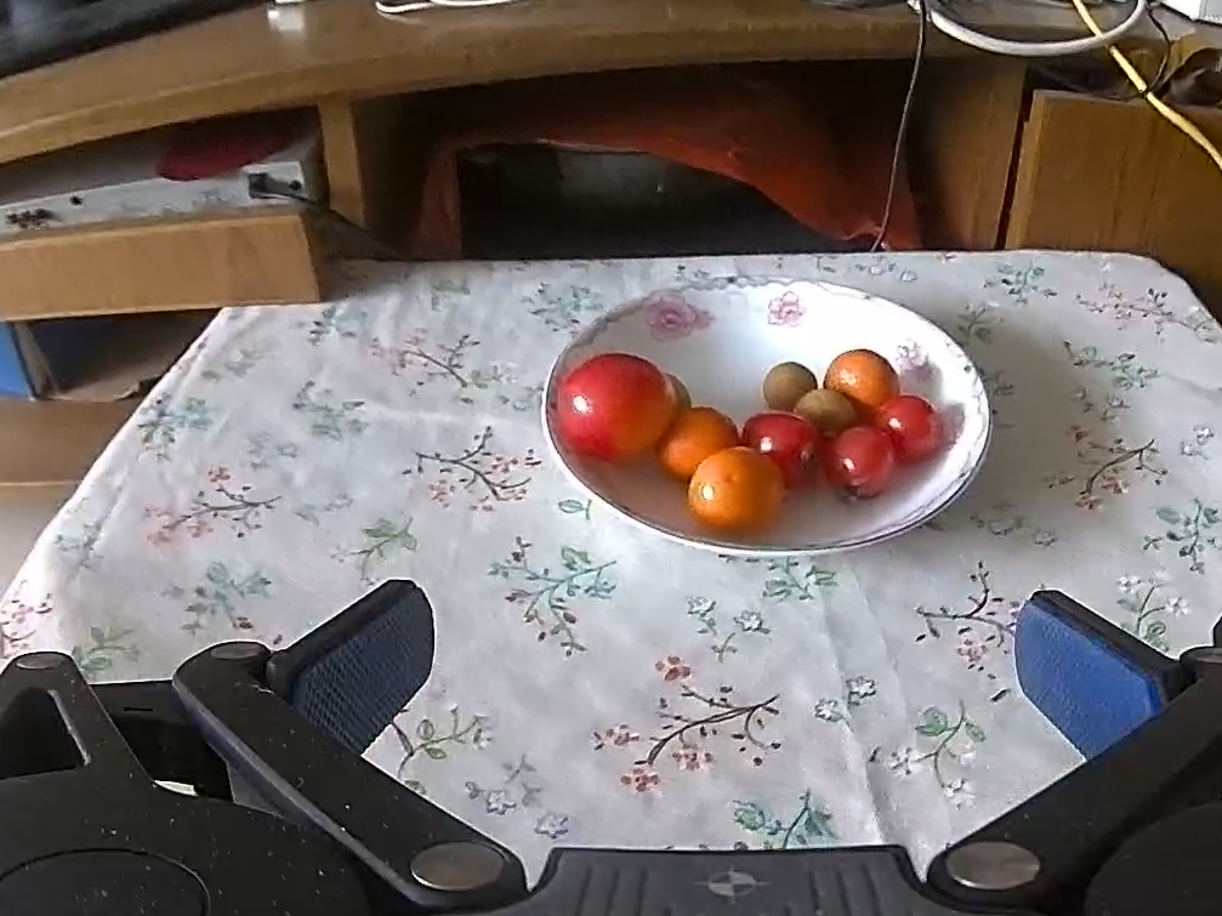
[request] Looking at this photo, what's the depth of the large red apple? No need to be exact. Reply in plain English.
[reply] I'd say 336 millimetres.
[request] How wide must the gripper open to fit around the large red apple? No need to be exact. Reply in plain English.
[reply] Something like 46 millimetres.
[request] What distance separates the square table from the camera? No need to be exact. Reply in plain English.
[reply] 352 millimetres from the camera.
